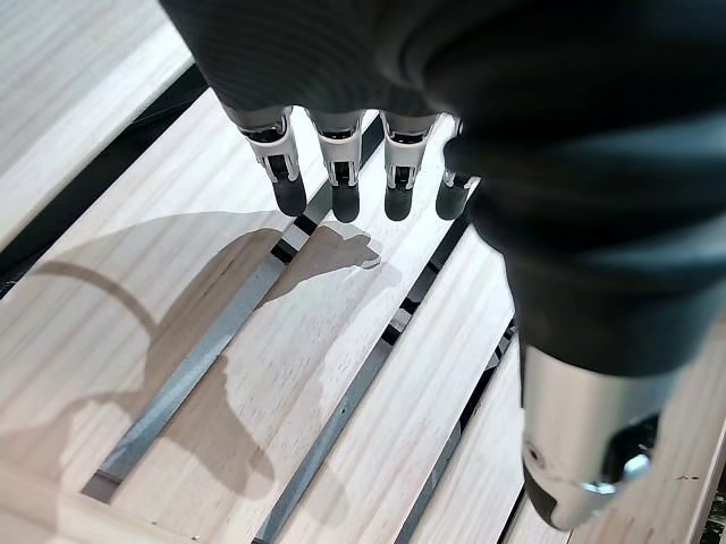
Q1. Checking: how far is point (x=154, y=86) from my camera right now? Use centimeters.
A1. 14.0 cm.

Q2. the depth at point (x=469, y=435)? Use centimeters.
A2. 20.8 cm.

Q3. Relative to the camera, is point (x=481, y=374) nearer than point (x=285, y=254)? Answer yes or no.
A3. No.

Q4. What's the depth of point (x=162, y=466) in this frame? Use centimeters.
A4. 13.3 cm.

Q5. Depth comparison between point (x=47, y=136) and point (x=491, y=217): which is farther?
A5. Point (x=47, y=136).

